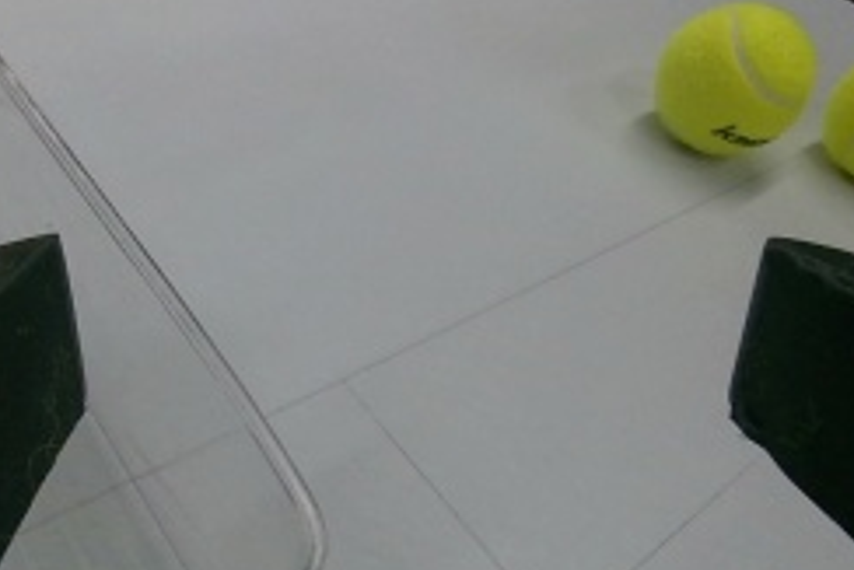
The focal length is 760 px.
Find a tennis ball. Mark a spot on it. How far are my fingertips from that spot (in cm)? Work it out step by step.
Where the fingertips would meet: pixel (393, 306), depth ≈ 10.8 cm
Tennis ball: pixel (740, 61), depth ≈ 31.9 cm
Forward = object depth - fingertip depth = 31.9 - 10.8 = 21.1 cm
Right of the fingertips ≈ 15.6 cm
Down from the fingertips ≈ -11.3 cm
Distance = sqrt(forward^2 + right^2 + down^2) = sqrt(21.1^2 + 15.6^2 + (-11.3)^2) = 28.6 cm
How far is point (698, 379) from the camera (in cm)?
26.1
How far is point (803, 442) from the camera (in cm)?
8.4
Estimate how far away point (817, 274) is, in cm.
8.1
